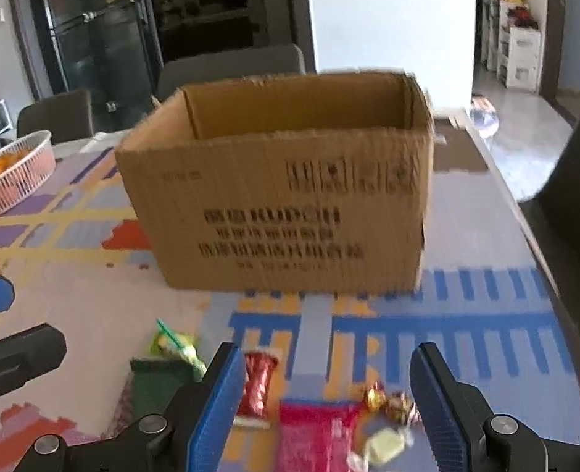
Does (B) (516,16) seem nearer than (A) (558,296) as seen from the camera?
No

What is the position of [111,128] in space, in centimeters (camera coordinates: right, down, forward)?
(-98.2, -58.4, 186.5)

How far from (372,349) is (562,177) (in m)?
0.652

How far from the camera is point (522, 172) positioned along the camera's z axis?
5.878 feet

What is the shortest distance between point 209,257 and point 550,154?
237.7 cm

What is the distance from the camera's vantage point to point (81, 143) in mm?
800

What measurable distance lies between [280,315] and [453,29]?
4.289ft

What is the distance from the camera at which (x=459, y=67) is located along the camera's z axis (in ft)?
4.040

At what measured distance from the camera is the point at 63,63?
5.435 ft

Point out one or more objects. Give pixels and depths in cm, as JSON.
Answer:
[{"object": "red bar", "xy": [255, 388], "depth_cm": 24.4}, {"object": "open cardboard box", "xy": [285, 199], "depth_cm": 26.2}, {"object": "pink packet", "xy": [316, 453], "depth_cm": 20.2}]

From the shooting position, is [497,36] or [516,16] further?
[497,36]

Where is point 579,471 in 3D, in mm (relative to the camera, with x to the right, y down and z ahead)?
(61, 51, 52)

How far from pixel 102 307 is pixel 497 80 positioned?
3911 millimetres

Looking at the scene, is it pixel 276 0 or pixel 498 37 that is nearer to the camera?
pixel 276 0

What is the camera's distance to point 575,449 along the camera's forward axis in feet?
0.193

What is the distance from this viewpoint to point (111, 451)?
7.1cm

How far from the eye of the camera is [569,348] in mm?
232

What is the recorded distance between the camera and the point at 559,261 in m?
0.594
